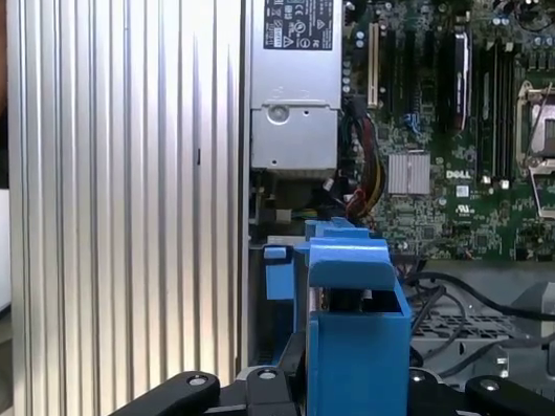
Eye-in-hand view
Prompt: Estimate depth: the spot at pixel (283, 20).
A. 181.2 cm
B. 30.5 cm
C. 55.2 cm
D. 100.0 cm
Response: B

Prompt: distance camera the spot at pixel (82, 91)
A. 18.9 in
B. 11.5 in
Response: A

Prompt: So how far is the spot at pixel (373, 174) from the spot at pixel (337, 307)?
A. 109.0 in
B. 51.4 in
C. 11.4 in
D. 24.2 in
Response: C

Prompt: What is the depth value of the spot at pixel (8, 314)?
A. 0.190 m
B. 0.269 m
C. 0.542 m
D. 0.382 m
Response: C

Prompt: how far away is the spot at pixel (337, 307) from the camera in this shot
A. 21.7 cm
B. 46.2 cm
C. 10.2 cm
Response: C

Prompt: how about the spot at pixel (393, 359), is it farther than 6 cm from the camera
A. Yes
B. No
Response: A

